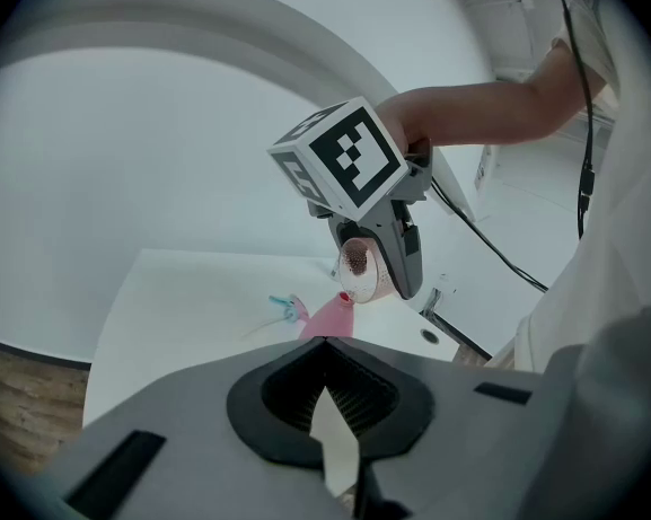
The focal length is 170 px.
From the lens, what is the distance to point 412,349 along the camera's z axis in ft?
1.27

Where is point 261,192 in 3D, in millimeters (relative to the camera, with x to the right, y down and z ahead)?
(-217, -228, 529)

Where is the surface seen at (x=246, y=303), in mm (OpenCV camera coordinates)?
(-174, 98, 352)

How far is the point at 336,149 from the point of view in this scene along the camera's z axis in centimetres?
9.2

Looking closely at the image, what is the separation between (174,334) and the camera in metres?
0.21

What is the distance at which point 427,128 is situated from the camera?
128 millimetres

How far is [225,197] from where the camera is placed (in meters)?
0.47

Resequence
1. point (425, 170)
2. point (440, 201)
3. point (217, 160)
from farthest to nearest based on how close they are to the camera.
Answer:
1. point (440, 201)
2. point (217, 160)
3. point (425, 170)

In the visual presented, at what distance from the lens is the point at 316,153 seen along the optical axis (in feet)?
0.29

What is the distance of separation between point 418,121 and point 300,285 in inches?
18.02

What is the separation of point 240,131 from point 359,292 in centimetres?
55.3

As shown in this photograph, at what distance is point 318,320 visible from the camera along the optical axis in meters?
0.24

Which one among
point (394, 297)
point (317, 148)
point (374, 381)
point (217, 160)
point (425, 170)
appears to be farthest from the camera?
point (394, 297)

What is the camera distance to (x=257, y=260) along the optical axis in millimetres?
545

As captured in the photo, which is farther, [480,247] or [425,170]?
[480,247]

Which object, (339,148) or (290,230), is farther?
(290,230)

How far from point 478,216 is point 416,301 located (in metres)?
1.42

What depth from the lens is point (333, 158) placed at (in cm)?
9.4

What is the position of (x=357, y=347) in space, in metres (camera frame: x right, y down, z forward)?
(0.019, 0.054, 0.096)

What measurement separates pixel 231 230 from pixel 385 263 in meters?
0.54

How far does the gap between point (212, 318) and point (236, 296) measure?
86mm

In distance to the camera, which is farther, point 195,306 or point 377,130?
point 195,306

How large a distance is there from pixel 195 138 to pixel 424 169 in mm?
567
